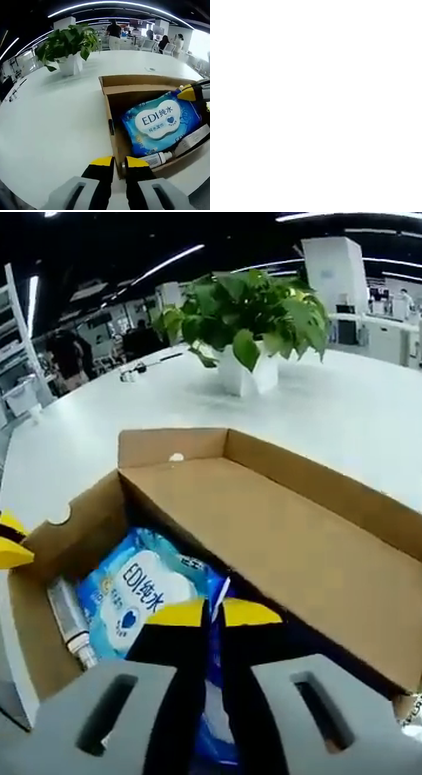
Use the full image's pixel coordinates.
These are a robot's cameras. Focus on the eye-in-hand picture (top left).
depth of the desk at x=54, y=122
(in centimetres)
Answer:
26.7 cm
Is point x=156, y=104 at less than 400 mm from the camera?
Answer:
yes
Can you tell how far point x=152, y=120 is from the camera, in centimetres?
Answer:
16.6 cm
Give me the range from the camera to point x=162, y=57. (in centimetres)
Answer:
75.4 cm
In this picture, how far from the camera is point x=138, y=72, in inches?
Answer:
17.9 in
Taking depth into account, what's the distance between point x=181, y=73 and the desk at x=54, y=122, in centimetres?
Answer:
81.9 cm
